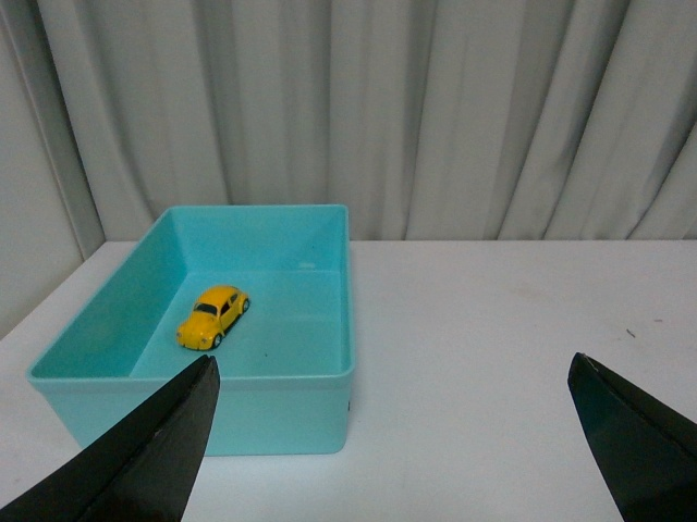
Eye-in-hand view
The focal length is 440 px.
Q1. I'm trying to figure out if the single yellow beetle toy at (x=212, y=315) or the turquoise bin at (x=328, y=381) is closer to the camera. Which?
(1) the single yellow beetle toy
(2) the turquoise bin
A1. (2)

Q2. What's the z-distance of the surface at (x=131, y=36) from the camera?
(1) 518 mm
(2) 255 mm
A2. (1)

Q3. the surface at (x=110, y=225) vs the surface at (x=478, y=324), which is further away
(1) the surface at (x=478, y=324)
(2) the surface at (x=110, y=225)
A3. (2)

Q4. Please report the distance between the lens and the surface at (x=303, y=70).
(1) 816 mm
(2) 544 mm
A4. (2)

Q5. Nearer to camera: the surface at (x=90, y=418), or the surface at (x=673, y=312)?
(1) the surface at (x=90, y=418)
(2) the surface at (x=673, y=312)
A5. (1)

